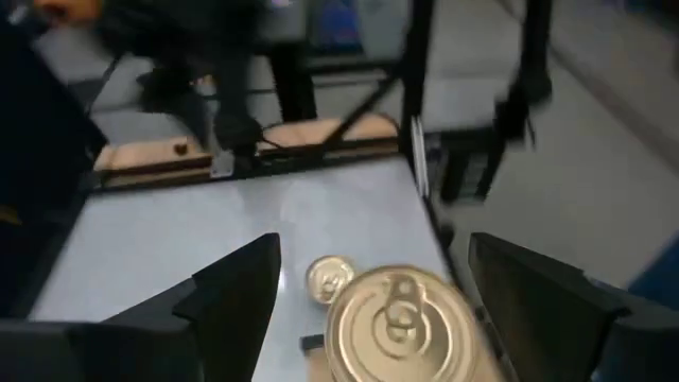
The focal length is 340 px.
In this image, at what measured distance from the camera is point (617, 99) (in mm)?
2212

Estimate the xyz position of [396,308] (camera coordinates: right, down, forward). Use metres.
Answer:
(0.031, 0.065, 0.195)

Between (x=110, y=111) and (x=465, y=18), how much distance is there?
3032mm

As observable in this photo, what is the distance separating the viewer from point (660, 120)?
205.5 cm

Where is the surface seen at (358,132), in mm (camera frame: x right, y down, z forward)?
(39, -155, 857)

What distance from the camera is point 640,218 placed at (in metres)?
1.60

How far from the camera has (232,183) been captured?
767 millimetres

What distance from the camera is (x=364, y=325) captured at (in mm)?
190

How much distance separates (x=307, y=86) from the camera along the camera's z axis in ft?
3.39

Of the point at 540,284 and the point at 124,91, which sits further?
the point at 124,91

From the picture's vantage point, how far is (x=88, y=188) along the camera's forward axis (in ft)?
2.49

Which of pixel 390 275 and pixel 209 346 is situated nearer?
pixel 209 346

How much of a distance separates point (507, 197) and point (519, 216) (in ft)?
0.41

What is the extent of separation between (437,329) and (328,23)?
1072 mm

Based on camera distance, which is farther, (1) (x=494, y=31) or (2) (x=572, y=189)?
(1) (x=494, y=31)

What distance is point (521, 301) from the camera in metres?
0.08

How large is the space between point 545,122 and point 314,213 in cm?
197.7

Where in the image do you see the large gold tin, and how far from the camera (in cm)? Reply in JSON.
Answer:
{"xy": [403, 323], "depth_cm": 19.1}
